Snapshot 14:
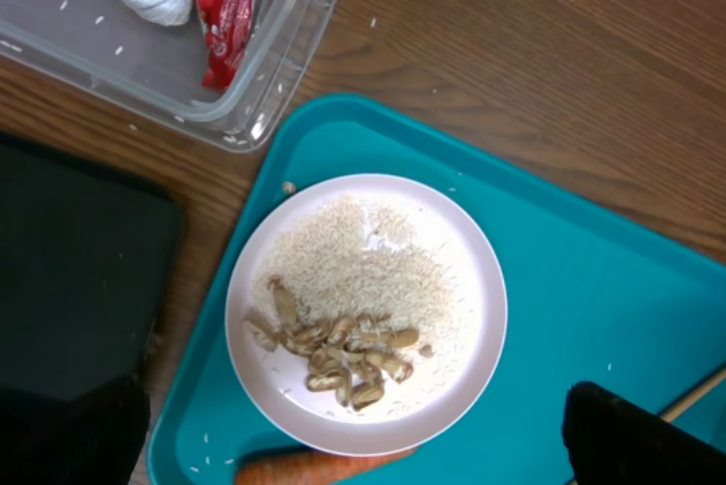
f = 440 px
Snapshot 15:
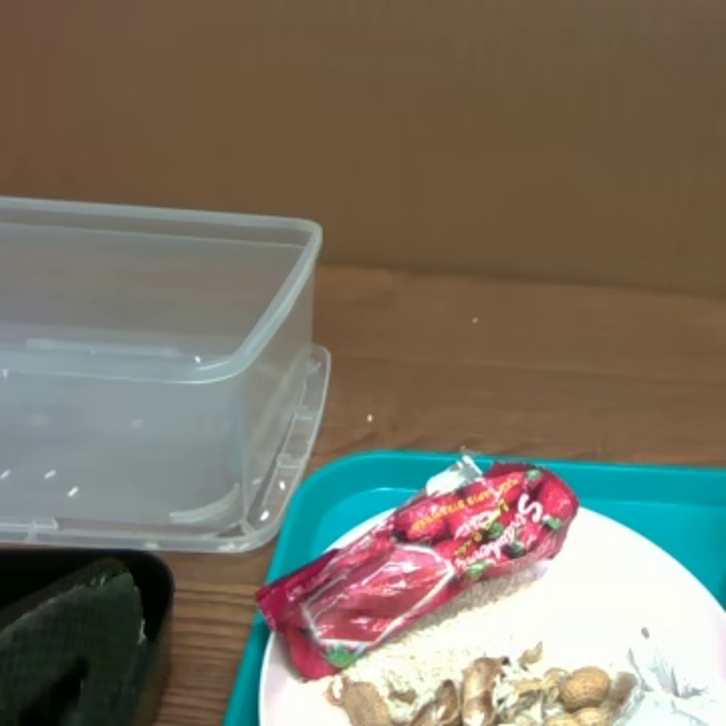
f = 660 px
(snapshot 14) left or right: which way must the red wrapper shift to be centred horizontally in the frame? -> right
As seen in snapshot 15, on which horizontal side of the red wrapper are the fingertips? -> left
